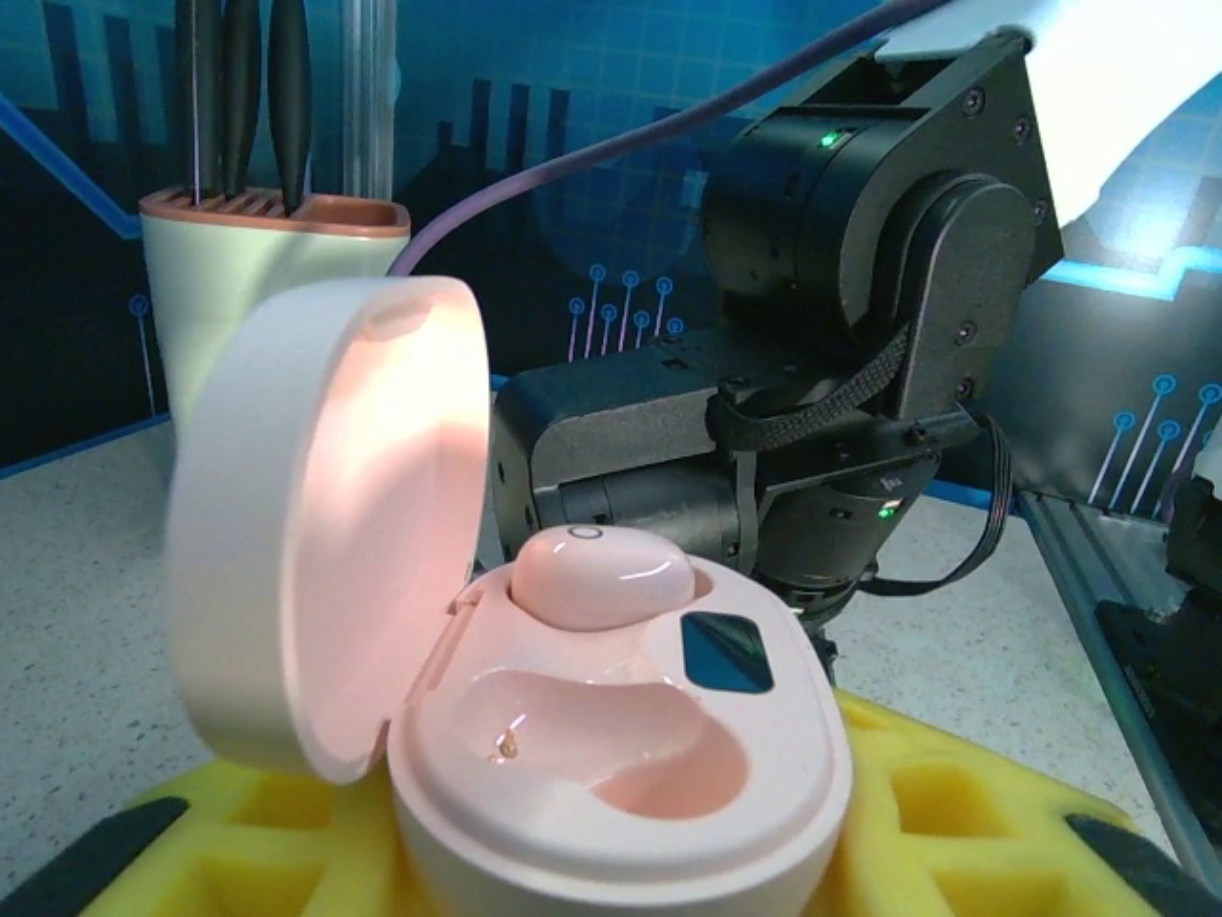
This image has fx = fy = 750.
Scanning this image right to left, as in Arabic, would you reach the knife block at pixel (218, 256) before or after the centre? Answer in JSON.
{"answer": "after"}

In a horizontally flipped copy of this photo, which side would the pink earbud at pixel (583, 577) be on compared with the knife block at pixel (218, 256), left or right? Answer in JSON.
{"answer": "left"}

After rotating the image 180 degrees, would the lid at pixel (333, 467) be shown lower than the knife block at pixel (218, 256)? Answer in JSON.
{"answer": "no"}

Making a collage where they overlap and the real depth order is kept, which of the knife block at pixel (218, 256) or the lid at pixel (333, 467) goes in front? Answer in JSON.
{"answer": "the lid"}

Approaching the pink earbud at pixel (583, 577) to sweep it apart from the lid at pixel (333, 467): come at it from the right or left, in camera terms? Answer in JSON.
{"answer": "left"}

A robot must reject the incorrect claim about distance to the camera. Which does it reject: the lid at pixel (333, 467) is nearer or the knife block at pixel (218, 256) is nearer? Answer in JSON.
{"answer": "the knife block is nearer"}

